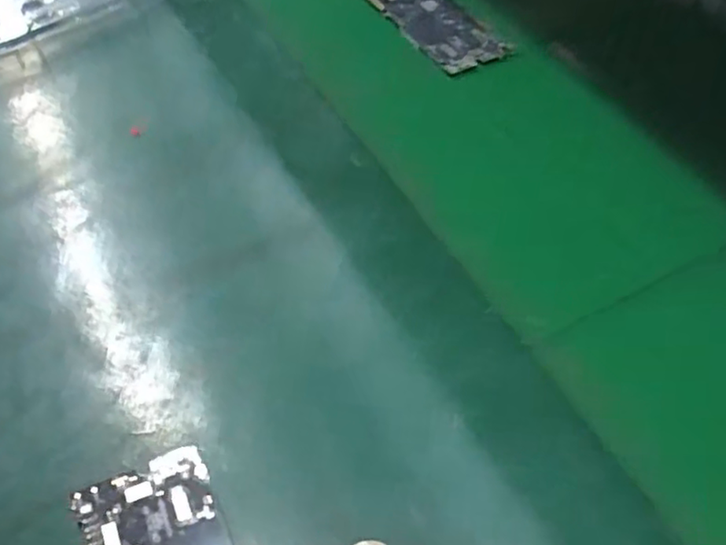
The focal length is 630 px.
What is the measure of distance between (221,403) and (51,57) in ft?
0.86

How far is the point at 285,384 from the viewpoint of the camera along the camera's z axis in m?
0.23

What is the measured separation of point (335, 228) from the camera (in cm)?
27.5

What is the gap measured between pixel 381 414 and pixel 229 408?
5.8 cm

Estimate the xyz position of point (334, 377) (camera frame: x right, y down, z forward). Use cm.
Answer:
(-1.1, 4.0, 23.4)

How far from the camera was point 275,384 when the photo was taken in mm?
236

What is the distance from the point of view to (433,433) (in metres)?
0.22

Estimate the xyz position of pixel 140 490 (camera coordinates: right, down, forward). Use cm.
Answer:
(-7.5, 7.4, 20.2)

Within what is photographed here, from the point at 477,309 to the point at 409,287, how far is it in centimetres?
2.8

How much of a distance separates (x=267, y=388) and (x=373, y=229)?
0.08 m

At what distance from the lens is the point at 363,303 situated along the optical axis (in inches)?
9.99

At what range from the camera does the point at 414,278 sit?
259 millimetres

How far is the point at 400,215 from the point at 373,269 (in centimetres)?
2.9

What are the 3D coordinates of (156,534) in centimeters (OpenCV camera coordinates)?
(-6.8, 8.6, 19.5)

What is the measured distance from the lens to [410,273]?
26.1cm

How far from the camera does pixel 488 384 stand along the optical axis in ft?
0.76

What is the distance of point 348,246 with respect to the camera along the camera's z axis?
270 mm
